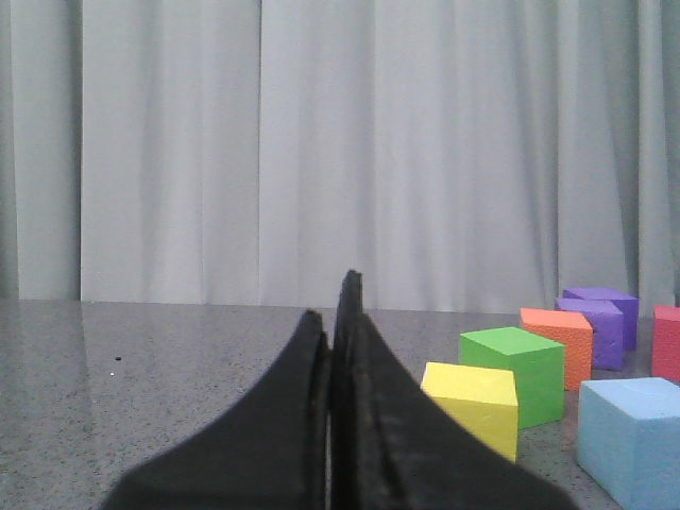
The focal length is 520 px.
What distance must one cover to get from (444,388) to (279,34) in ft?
1.986

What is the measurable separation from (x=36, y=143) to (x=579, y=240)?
0.831 meters

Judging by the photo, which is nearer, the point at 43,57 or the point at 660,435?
the point at 660,435

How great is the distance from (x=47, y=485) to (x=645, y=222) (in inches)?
29.29

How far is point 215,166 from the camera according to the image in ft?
2.615

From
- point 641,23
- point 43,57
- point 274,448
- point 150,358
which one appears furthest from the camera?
point 43,57

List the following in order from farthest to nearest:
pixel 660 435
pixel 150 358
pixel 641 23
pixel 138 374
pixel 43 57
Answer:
pixel 43 57, pixel 641 23, pixel 150 358, pixel 138 374, pixel 660 435

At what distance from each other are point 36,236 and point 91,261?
99mm

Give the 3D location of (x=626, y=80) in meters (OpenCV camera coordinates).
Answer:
(0.394, -0.209, 0.726)

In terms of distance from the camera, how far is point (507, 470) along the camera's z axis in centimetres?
6.4

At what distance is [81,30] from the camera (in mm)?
820

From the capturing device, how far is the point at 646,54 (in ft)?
2.293

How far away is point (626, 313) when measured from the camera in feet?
1.960

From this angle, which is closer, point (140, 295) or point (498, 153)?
point (498, 153)

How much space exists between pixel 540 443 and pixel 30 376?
47.7 centimetres

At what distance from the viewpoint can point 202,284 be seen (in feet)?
2.689

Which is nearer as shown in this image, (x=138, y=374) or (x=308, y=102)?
(x=138, y=374)

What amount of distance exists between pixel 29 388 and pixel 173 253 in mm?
352

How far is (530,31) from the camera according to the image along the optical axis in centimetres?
73.8

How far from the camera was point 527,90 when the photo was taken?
2.447 feet

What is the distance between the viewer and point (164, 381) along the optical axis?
50.8 centimetres

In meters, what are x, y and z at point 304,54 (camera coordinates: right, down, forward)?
(-0.054, -0.262, 0.775)

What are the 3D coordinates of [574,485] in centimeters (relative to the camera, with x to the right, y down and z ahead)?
(15.1, 16.4, 34.0)
